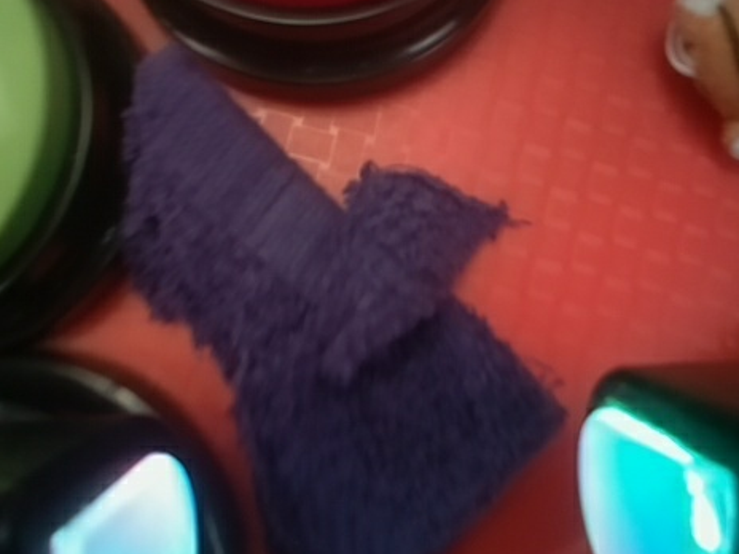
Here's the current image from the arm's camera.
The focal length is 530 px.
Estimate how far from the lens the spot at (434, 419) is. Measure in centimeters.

about 9.7cm

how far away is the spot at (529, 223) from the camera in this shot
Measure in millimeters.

about 116mm

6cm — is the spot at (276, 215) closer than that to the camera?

no

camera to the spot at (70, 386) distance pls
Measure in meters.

about 0.102m

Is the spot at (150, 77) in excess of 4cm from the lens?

yes

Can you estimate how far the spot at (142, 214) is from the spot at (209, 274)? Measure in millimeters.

about 17mm

